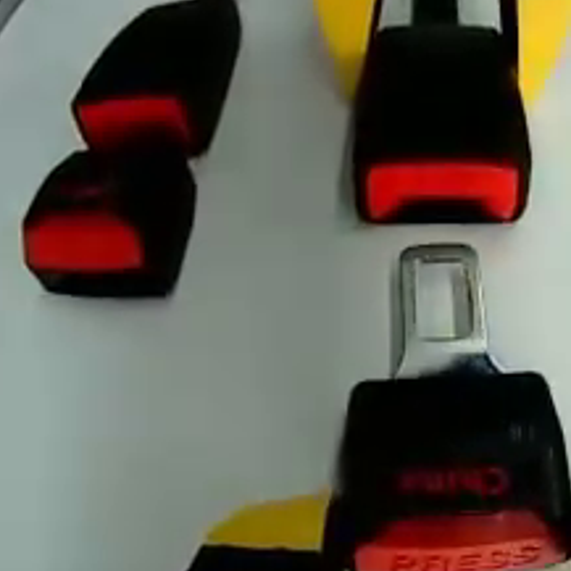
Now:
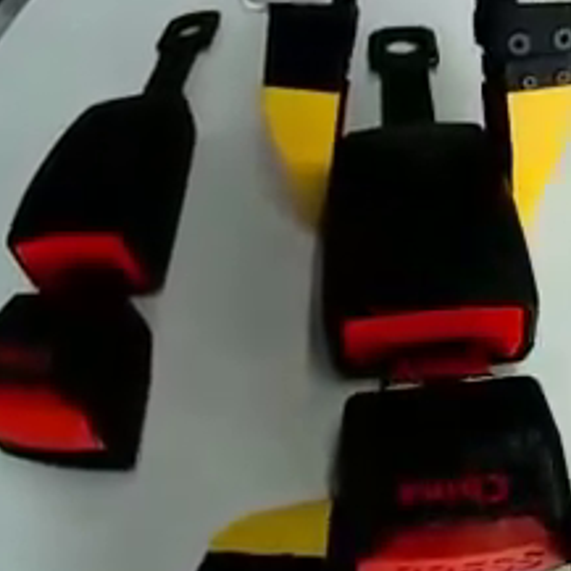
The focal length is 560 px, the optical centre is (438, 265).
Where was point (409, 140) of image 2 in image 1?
[434, 35]
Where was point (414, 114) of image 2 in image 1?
[440, 16]
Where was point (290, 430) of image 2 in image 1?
[317, 263]
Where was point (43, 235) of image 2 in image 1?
[106, 99]
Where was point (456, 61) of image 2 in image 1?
out of view
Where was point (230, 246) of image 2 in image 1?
[271, 119]
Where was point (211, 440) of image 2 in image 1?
[244, 272]
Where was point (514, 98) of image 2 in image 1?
out of view
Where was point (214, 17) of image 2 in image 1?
out of view
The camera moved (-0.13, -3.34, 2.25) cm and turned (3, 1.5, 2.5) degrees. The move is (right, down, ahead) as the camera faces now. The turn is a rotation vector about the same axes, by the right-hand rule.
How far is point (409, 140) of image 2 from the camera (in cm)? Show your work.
In image 1: (434, 35)
Lens distortion: too large to triangulate
Depth ~ 15.5 cm
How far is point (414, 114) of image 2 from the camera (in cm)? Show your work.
In image 1: (440, 16)
Lens distortion: too large to triangulate
Depth ~ 18.8 cm
